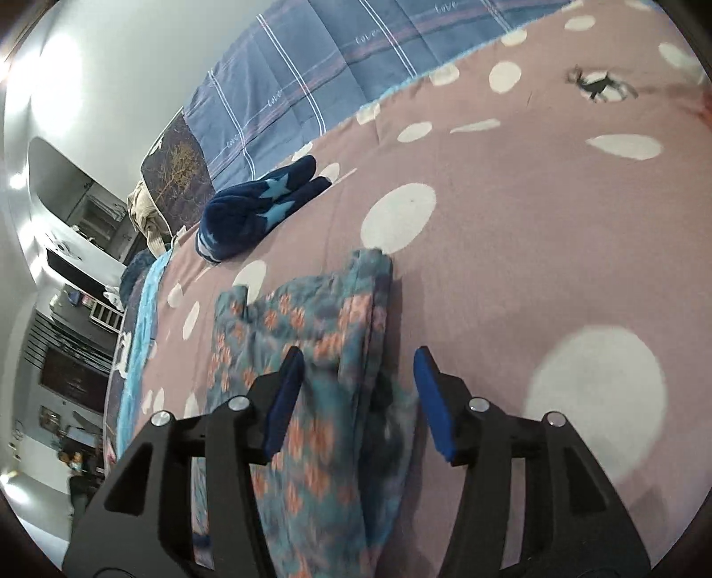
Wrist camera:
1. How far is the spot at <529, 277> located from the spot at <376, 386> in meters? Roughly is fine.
0.10
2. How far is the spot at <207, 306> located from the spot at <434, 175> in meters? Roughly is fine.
0.35
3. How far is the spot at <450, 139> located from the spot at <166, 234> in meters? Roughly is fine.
1.50
